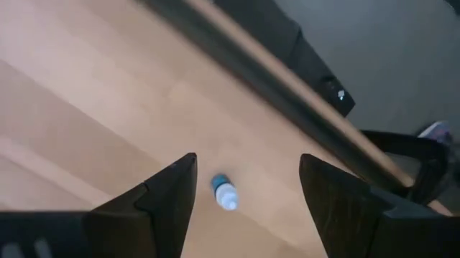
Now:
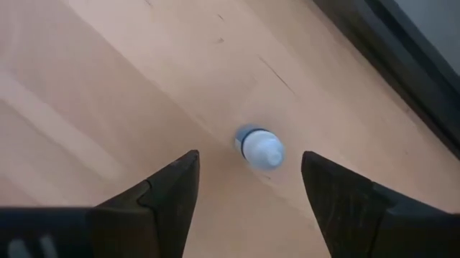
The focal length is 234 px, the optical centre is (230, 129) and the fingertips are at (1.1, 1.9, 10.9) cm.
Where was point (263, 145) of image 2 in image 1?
[227, 196]
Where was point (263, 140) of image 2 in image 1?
[228, 193]
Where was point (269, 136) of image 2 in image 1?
[232, 190]
